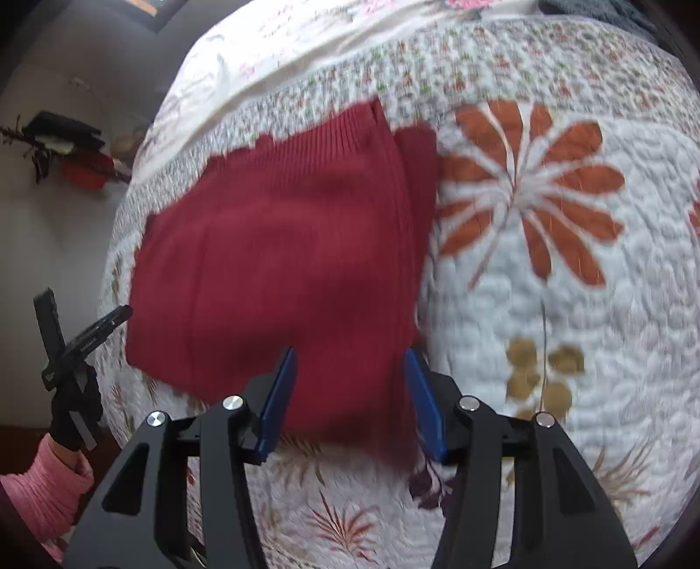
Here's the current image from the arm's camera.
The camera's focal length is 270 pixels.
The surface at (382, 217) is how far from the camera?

187 mm or so.

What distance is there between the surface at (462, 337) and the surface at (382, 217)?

99 mm

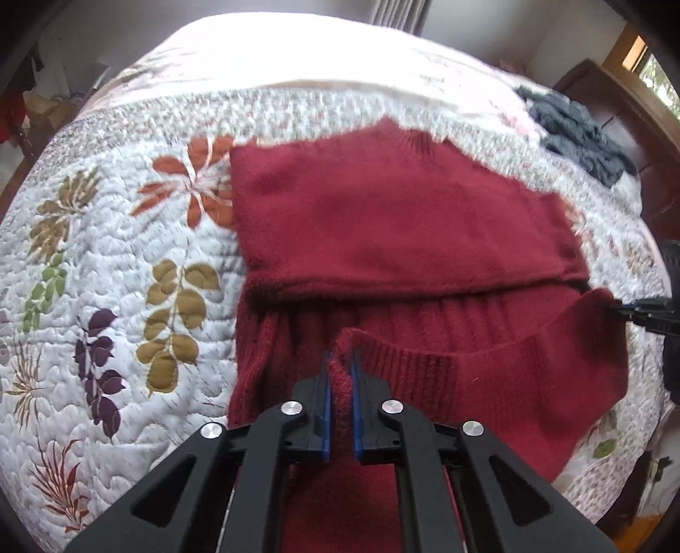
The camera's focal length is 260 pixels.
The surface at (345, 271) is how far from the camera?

181 mm or so.

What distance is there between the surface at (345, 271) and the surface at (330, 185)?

98 mm

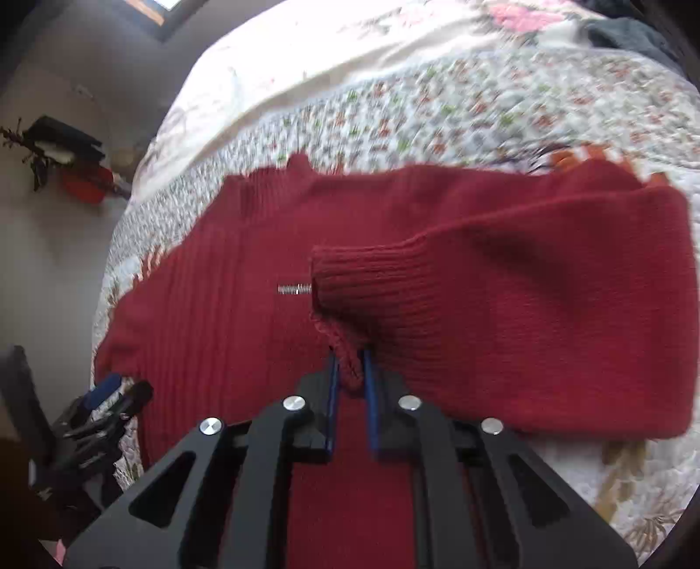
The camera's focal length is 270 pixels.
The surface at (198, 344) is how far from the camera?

255 mm or so.

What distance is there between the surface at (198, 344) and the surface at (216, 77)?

794 mm

